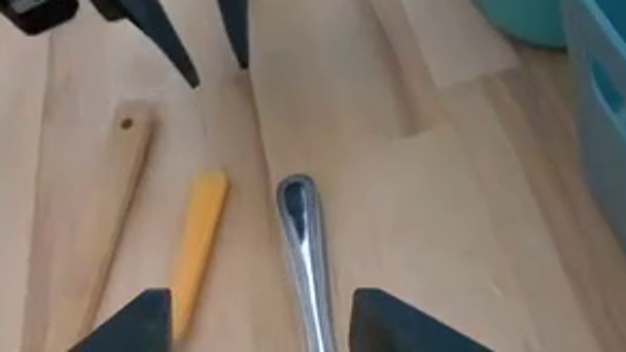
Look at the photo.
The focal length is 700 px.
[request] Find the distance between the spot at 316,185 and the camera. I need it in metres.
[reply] 0.352 m.
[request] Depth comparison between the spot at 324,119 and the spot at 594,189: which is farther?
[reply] The spot at 324,119.
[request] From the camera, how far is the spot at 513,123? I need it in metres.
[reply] 0.349 m.
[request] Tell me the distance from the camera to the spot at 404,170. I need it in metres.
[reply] 0.346 m.
